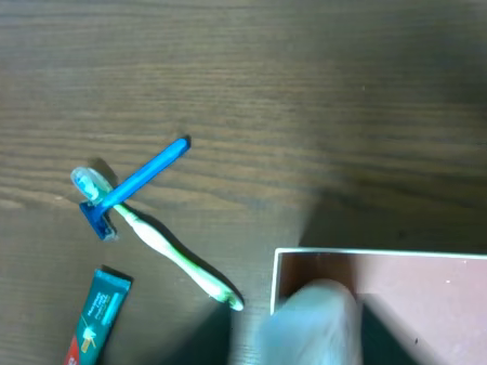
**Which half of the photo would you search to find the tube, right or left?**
left

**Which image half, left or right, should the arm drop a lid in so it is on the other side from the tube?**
right

